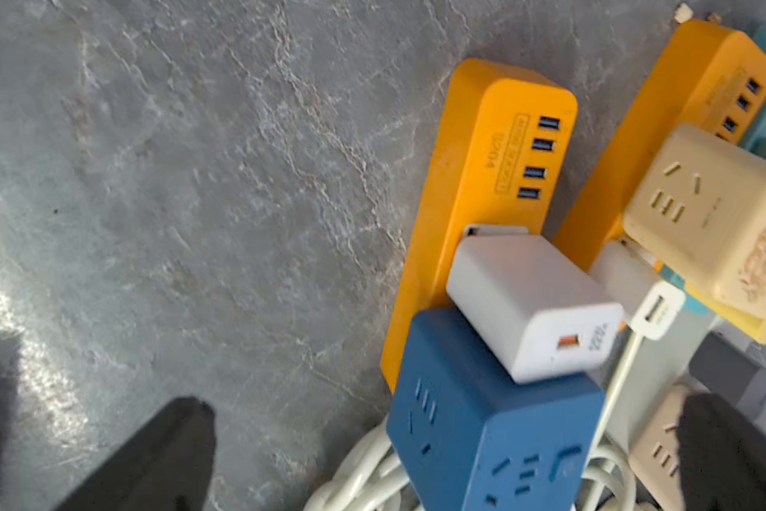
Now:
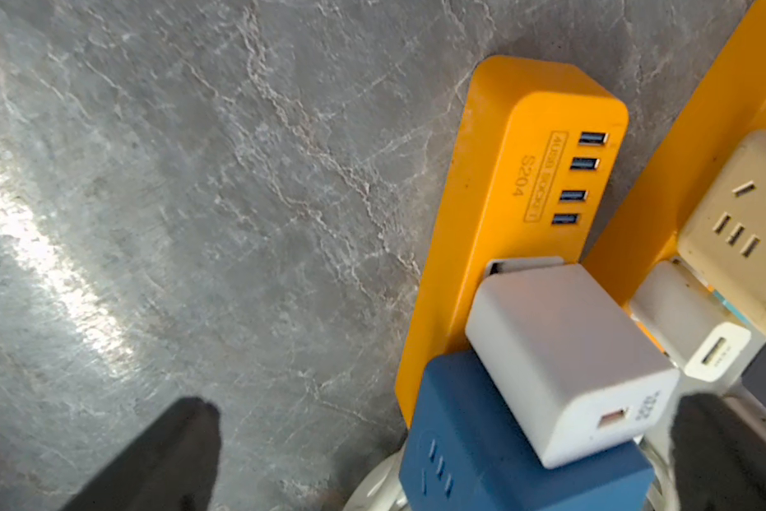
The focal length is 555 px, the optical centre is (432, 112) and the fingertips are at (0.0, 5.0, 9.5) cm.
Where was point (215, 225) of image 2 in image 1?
[237, 190]
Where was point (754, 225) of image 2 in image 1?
[680, 196]
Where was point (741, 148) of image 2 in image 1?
[669, 139]
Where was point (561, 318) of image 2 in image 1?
[525, 263]
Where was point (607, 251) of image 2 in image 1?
[566, 235]
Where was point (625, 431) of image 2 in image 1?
[581, 360]
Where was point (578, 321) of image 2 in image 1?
[540, 266]
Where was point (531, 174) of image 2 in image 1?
[501, 149]
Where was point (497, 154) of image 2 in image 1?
[472, 131]
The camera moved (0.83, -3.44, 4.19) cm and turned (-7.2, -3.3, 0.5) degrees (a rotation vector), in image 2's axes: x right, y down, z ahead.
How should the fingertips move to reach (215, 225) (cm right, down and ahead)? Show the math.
In image 1: (237, 190)
Lens distortion: small
With the camera's turn undone = (237, 190) rotated by (7.2, 3.3, -0.5) degrees = (274, 120)
Parallax in y = 120 - 225 = -105 px
Pixels from centre = 120 - 112 = 8 px
Depth = (focal length * move down - pixels from centre * move ahead) / parallax = (555 * (-3.44) - 8 * 4.19) / (-105) = (-1909.2 - 33.52) / (-105) = -1942.72 / (-105) = 18.5 cm
Right of the camera: about -7.3 cm
Down from the camera: about 3.5 cm
From the fingertips = (right, down, depth) - fingertips = (-7.3, 3.5, 18.5) - (0.0, 5.0, 9.5) = (-7.3, -1.5, 9.0) cm
Between the fingers? no
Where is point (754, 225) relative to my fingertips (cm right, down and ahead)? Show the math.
In image 1: (680, 196)
Lens distortion: small
With the camera's turn undone = (680, 196) rotated by (7.2, 3.3, -0.5) degrees = (717, 125)
Parallax in y = 125 - 225 = -100 px
Pixels from centre = 125 - 112 = 13 px
Depth = (focal length * move down - pixels from centre * move ahead) / parallax = (555 * (-3.44) - 13 * 4.19) / (-100) = (-1909.2 - 54.47) / (-100) = -1963.67 / (-100) = 19.6 cm
Right of the camera: about 11.4 cm
Down from the camera: about 3.8 cm
From the fingertips = (right, down, depth) - fingertips = (11.4, 3.8, 19.6) - (0.0, 5.0, 9.5) = (11.4, -1.2, 10.1) cm
Between the fingers? no
